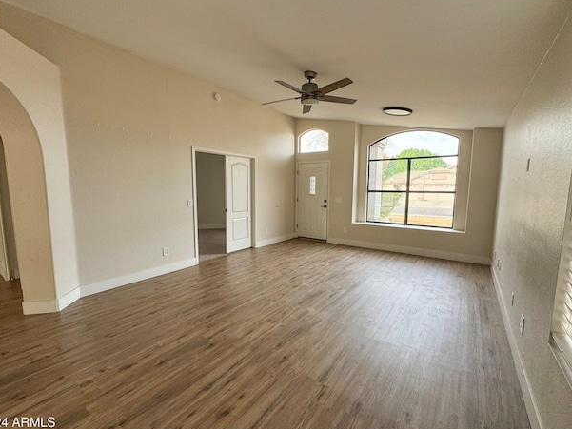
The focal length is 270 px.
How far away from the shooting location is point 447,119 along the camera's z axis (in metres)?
4.79

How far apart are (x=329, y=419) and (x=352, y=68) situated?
3.37 m

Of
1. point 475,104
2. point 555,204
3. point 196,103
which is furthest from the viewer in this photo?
point 196,103

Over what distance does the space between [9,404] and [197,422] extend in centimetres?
129

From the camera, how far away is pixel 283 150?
684 cm

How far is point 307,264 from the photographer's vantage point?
4976 mm

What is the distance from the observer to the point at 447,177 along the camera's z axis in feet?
19.0

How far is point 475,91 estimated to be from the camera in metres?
3.23

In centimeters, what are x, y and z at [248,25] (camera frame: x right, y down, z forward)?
(-36, -182, 259)

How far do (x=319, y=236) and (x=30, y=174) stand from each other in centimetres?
575

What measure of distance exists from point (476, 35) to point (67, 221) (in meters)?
4.47

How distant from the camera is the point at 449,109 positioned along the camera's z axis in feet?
13.6

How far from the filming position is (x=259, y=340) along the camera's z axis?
2.54m

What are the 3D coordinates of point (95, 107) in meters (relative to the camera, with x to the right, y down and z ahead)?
(-2.46, -1.37, 3.44)

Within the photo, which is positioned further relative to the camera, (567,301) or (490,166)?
(490,166)

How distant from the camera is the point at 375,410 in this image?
1760 mm

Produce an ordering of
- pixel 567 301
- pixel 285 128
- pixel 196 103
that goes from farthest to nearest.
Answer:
pixel 285 128 > pixel 196 103 > pixel 567 301

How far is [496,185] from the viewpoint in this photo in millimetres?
5059

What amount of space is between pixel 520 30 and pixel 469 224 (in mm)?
4192

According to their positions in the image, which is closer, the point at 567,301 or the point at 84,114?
the point at 567,301

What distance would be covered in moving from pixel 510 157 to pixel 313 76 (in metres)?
2.87

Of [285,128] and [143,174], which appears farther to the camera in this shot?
[285,128]

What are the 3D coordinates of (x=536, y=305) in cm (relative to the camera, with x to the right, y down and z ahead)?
(171, 62, 185)
